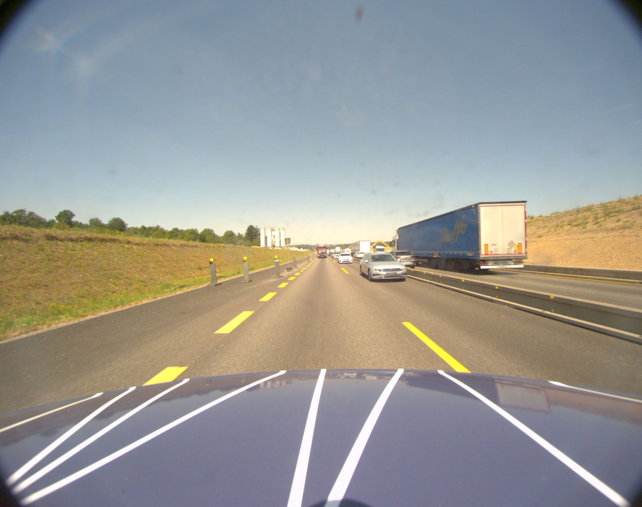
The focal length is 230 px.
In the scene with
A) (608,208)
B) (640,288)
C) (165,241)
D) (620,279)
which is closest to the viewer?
(640,288)

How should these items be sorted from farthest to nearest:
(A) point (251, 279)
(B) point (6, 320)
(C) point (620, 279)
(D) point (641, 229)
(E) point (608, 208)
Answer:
(E) point (608, 208) → (D) point (641, 229) → (A) point (251, 279) → (C) point (620, 279) → (B) point (6, 320)

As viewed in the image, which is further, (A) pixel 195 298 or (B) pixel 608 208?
(B) pixel 608 208

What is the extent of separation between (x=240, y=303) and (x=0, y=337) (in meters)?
5.23

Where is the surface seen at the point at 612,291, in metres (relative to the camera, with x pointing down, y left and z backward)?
(1.35, -10.29, -7.91)

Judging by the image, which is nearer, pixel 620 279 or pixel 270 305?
pixel 270 305

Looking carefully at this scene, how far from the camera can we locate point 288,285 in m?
11.9

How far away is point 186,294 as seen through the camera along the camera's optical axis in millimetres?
10718

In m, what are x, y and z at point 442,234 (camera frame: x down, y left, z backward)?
(-1.37, -8.62, -16.10)

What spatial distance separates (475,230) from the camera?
12488 millimetres

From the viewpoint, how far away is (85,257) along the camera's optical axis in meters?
11.9

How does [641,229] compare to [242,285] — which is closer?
[242,285]

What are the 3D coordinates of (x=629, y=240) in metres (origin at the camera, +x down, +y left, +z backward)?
(-1.57, -38.86, -28.28)

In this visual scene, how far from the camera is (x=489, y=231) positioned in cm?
1157

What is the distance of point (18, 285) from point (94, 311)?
3305mm

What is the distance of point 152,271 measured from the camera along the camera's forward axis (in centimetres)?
1444

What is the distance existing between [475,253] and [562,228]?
50.6m

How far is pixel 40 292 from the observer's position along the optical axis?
8.53m

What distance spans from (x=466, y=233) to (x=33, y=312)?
751 inches

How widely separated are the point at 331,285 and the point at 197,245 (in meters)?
19.5

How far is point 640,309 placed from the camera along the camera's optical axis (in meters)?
5.65

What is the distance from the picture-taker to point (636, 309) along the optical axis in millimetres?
5680

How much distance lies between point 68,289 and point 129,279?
2.88 metres
